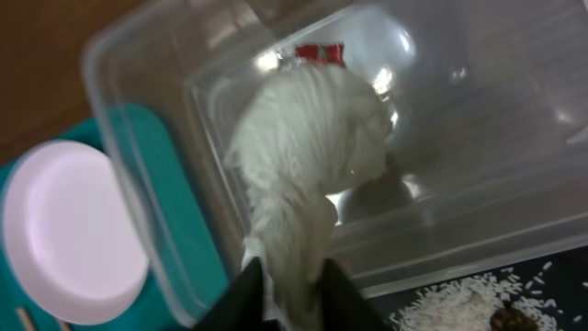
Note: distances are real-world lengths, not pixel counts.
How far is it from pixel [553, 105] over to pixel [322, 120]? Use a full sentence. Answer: Measured in 3D, the distance from pixel [553, 105] to pixel [322, 120] is 19.9 cm.
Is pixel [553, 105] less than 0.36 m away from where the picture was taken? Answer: Yes
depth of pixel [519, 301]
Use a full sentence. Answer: From the viewpoint of this photo, pixel [519, 301] is 22.0 cm away.
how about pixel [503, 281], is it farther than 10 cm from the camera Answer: Yes
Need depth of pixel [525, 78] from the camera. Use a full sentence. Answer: In this image, the depth of pixel [525, 78] is roughly 21.0 cm.
